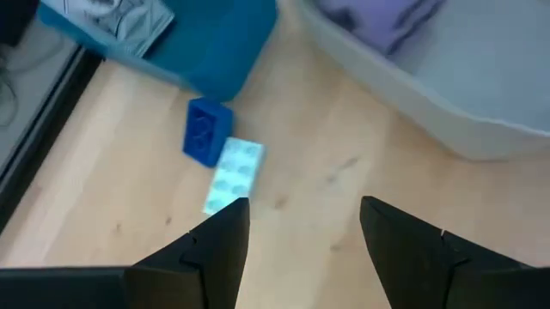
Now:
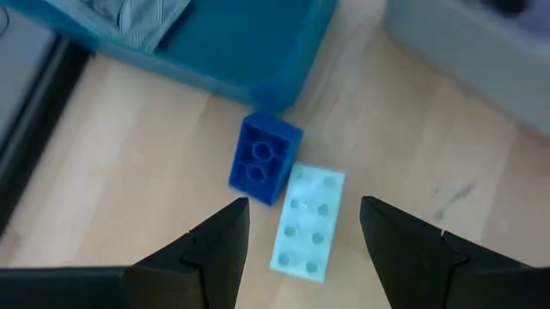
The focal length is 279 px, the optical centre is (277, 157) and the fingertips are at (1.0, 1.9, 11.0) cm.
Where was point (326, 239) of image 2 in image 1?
[242, 191]
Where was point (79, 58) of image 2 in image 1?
[93, 62]
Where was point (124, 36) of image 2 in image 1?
[120, 44]
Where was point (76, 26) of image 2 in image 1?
[89, 38]
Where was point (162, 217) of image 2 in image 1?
[135, 176]
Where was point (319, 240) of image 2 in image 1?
[236, 192]
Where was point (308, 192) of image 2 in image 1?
[233, 157]
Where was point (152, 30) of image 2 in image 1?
[142, 40]
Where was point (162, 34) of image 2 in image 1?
[150, 43]
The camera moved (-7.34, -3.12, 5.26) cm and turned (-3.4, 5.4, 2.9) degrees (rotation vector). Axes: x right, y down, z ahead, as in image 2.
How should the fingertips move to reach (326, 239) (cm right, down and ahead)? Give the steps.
In image 1: (242, 191)
Lens distortion: small
Corrected for the turn = (242, 191) rotated by (3.4, -5.4, -2.9) degrees = (217, 177)
Shift in x = 217 - 326 = -109 px
Pixels from centre = 217 - 277 = -60 px
Depth = (focal length × move right - pixels from centre × move ahead) / shift = (279 × (-7.34) - (-60) × 5.26) / (-109) = (-2047.86 - (-315.6)) / (-109) = -1732.26 / (-109) = 15.9 cm
Right of the camera = (x - centre x) × depth / focal length = (326 - 277) × 15.9 / 279 = 2.8 cm
Down from the camera = (y - centre y) × depth / focal length = (239 - 157) × 15.9 / 279 = 4.7 cm
From the fingertips = (right, down, depth) - fingertips = (2.8, 4.7, 15.9) - (1.0, 1.9, 11.0) = (1.8, 2.8, 4.9) cm
Between the fingers? no
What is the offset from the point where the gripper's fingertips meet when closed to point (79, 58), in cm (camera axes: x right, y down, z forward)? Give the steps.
In image 1: (93, 62)
Lens distortion: small
Corrected for the turn = (93, 62) rotated by (3.4, -5.4, -2.9) degrees = (42, 46)
Shift in x = 42 - 79 = -37 px
Pixels from centre = 42 - 277 = -235 px
Depth = (focal length × move right - pixels from centre × move ahead) / shift = (279 × (-7.34) - (-235) × 5.26) / (-37) = (-2047.86 - (-1236.1)) / (-37) = -811.76 / (-37) = 21.9 cm
Right of the camera ≈ -15.7 cm
Down from the camera ≈ -7.9 cm
From the fingertips = (right, down, depth) - fingertips = (-15.7, -7.9, 21.9) - (1.0, 1.9, 11.0) = (-16.7, -9.8, 10.9) cm
Between the fingers? no
